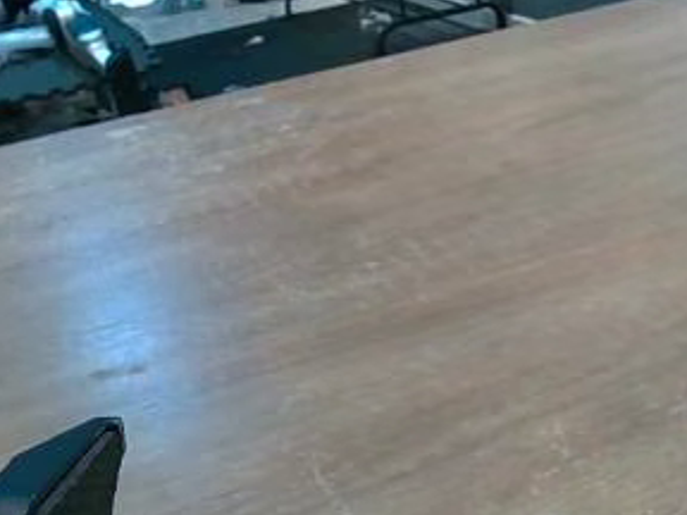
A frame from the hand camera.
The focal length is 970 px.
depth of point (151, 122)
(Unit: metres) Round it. 0.73 metres.
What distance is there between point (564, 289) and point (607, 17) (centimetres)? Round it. Approximately 49 centimetres.
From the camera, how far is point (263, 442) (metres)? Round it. Somewhere near 0.35 metres.
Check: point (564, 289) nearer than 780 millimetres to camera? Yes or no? yes
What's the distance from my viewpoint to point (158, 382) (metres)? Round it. Maybe 0.39 metres.
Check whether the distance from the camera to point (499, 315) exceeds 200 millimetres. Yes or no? yes
